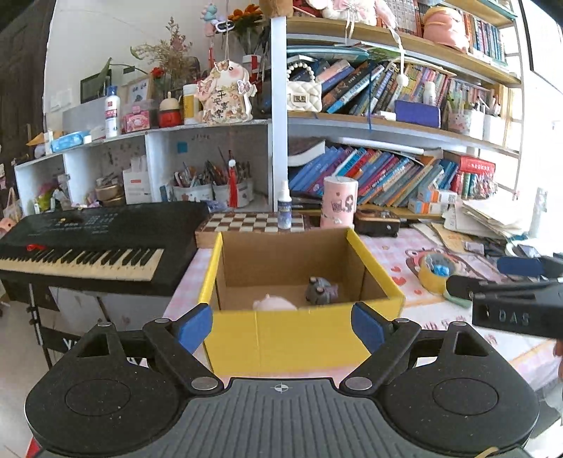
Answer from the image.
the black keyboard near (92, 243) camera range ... 58.5 cm
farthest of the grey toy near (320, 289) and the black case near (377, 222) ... the black case
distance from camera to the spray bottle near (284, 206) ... 60.7 cm
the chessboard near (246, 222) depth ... 66.8 cm
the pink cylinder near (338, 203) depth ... 61.5 cm
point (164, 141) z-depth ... 81.5 cm
